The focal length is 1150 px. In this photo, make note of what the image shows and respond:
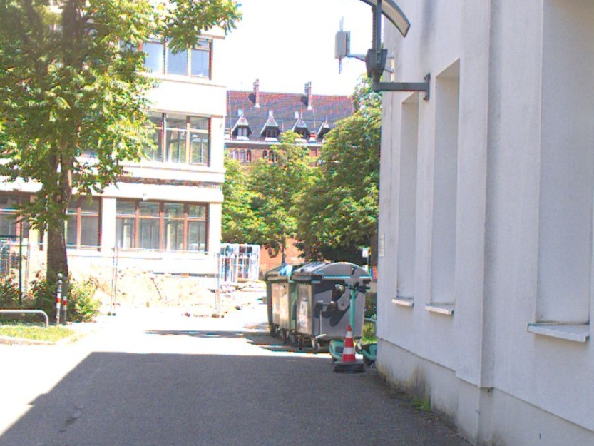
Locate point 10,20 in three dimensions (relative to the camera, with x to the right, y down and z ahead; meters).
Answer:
(-6.62, -4.46, 26.63)

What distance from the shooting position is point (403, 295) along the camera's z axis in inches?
546

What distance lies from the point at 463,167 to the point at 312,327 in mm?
8597

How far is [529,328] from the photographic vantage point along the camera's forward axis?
843 centimetres

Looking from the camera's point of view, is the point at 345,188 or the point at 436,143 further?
the point at 345,188

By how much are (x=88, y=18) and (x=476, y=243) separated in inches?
690

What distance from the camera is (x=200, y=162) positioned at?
60.5 metres

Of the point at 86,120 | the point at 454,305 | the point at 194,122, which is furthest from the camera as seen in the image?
the point at 194,122

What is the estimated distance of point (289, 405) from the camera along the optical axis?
38.8 ft

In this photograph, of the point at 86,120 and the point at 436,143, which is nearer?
the point at 436,143

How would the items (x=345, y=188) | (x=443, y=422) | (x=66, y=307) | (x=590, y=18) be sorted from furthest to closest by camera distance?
(x=345, y=188), (x=66, y=307), (x=443, y=422), (x=590, y=18)

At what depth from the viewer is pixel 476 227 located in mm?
9684

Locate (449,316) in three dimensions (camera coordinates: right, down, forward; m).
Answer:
(1.47, 0.86, 11.09)

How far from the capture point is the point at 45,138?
80.4ft

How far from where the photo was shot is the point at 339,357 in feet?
53.7

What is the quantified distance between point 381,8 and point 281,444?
4.99 m

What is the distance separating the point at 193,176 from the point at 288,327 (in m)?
37.8

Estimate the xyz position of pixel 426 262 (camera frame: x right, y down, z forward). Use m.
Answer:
(1.38, 0.40, 12.30)

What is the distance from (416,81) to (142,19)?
12448mm

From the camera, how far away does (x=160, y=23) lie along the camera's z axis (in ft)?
96.2

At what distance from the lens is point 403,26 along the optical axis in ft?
46.6

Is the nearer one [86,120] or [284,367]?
[284,367]

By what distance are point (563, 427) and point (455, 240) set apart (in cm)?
441
